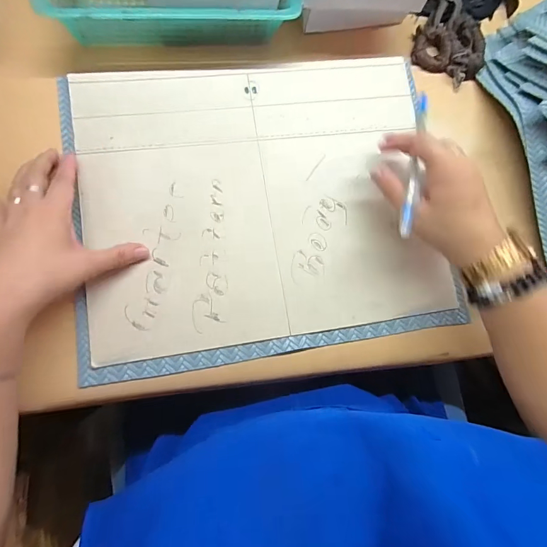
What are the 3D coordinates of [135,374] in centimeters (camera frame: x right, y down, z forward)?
(-12.7, 9.1, 32.5)

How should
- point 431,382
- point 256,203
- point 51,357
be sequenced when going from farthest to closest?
point 431,382, point 256,203, point 51,357

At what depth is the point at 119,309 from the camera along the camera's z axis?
0.33 metres

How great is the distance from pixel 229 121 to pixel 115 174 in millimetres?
131

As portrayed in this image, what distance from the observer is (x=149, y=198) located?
35.7 centimetres

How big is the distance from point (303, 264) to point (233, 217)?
0.283 ft

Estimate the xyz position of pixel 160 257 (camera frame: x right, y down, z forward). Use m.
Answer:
(-0.111, -0.016, 0.348)

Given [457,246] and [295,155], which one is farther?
[295,155]

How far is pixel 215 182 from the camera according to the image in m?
0.37

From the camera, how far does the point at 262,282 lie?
14.14 inches

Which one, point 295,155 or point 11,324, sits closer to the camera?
point 11,324

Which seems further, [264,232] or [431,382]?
[431,382]

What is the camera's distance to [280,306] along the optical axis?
14.04 inches

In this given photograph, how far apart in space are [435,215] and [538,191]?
0.17 m

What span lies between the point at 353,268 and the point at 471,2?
366mm

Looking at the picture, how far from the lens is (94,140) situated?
13.88 inches

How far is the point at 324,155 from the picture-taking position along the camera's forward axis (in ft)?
1.29

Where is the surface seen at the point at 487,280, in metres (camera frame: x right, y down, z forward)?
(0.181, 0.005, 0.312)

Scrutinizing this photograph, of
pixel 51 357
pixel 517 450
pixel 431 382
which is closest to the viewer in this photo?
pixel 517 450

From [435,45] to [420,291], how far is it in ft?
0.99

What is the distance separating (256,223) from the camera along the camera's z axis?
1.215ft

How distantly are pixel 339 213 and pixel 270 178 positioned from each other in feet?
0.27

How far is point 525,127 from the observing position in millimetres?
397
